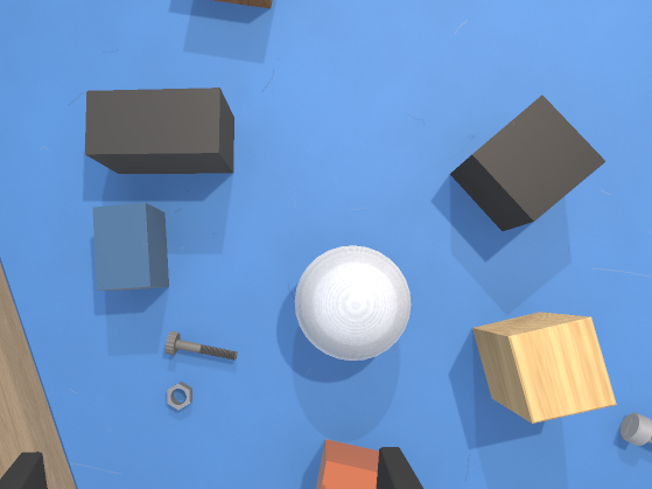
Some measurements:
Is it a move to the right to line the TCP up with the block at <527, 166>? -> Yes
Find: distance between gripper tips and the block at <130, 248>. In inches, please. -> Approx. 4 inches
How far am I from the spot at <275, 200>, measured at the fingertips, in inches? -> Approx. 5 inches
